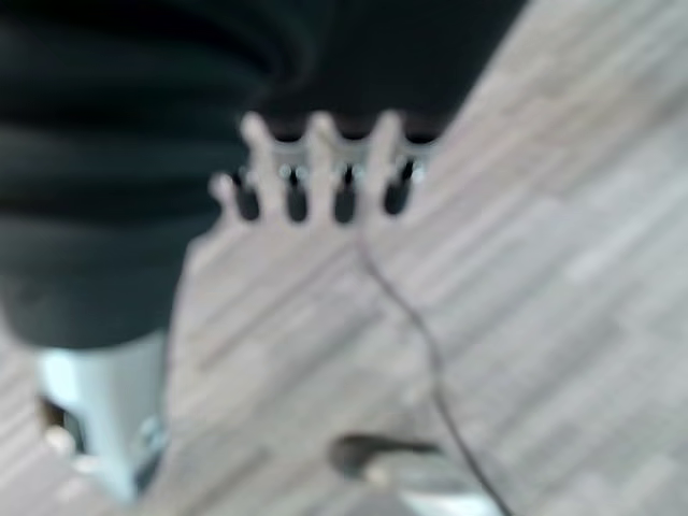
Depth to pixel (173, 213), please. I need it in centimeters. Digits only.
8.8
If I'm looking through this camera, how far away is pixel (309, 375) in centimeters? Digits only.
54.1
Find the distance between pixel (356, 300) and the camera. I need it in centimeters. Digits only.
56.3
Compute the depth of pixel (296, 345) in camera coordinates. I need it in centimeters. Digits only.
55.6
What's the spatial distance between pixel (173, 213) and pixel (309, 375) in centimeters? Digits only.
48.7
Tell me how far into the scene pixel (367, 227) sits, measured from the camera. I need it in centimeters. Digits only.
59.3
